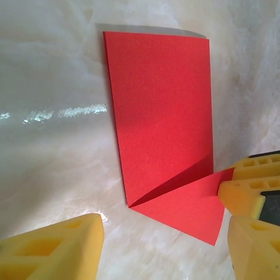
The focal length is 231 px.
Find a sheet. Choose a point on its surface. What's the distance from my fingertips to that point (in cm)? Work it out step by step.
Where the fingertips would meet: pixel (166, 225), depth ≈ 9.4 cm
Sheet: pixel (159, 111), depth ≈ 14.6 cm
Forward = object depth - fingertip depth = 14.6 - 9.4 = 5.2 cm
Right of the fingertips ≈ -0.4 cm
Down from the fingertips ≈ -5.4 cm
Straight-line distance = √(forward² + right² + down²) = √(5.2² + (-0.4)² + (-5.4)²) = 7.5 cm
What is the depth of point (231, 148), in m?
0.23
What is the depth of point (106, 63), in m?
0.11
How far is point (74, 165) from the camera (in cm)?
10.8
